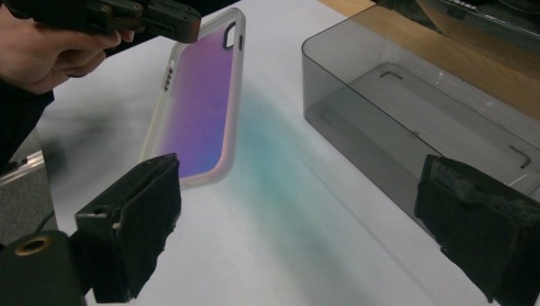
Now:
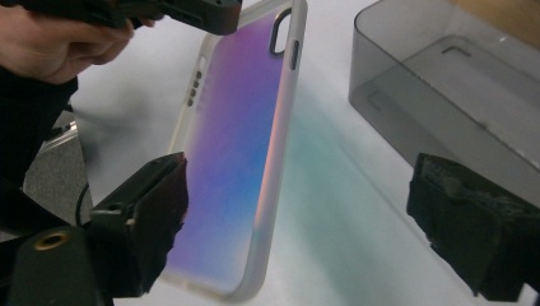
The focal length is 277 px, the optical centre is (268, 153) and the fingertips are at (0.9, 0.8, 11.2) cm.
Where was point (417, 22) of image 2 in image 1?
[356, 50]
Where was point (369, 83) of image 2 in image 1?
[322, 102]
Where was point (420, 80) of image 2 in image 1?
[365, 99]
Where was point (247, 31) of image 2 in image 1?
[205, 40]
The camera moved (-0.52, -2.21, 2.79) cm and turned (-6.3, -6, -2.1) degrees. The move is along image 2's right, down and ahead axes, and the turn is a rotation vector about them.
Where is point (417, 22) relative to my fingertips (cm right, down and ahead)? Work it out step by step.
In image 1: (356, 50)
Lens distortion: small
Without the rotation = (356, 50) rotated by (6.3, 6, 2.1) degrees = (399, 13)
Disparity in x = 399 - 417 = -18 px
Pixels from centre = 399 - 268 = 131 px
Depth = (focal length · move right - pixels from centre · move ahead) / disparity = (277 · (-0.52) - 131 · 2.79) / (-18) = (-144.04 - 365.49) / (-18) = -509.53 / (-18) = 28.3 cm
Right of the camera = (x - centre x) · depth / focal length = (417 - 268) · 28.3 / 277 = 15.2 cm
Down from the camera = (y - centre y) · depth / focal length = (22 - 153) · 28.3 / 277 = -13.4 cm
From the fingertips = (right, down, depth) - fingertips = (15.2, -13.4, 28.3) - (0.9, 0.8, 11.2) = (14.3, -14.2, 17.1) cm
Between the fingers? no
